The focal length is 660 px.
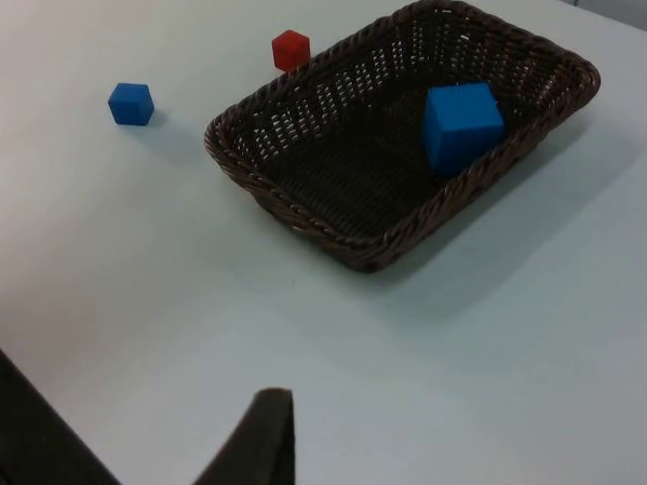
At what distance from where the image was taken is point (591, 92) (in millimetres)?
531

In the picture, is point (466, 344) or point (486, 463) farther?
point (466, 344)

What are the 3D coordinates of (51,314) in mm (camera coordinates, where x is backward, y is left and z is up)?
(-485, 200, -53)

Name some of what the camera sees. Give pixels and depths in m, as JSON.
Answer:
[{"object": "cube", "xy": [462, 123], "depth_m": 0.514}, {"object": "basket", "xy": [301, 216], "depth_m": 0.462}]

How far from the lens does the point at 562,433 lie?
0.406 metres

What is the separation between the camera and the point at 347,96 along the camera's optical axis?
23.61 inches

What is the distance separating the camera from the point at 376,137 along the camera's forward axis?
1.941 feet

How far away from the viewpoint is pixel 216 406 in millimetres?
428

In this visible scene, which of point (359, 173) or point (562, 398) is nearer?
point (562, 398)

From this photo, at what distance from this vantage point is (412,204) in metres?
0.533

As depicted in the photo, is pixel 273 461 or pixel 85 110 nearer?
pixel 273 461

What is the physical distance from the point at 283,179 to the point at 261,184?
0.081 meters

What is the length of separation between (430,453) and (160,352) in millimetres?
195

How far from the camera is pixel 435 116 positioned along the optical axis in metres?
0.527

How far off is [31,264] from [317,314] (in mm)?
231

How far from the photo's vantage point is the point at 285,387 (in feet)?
1.429

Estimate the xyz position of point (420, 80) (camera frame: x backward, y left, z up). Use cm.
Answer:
(-64.4, -9.4, 15.7)

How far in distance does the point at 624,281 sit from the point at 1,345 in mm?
449
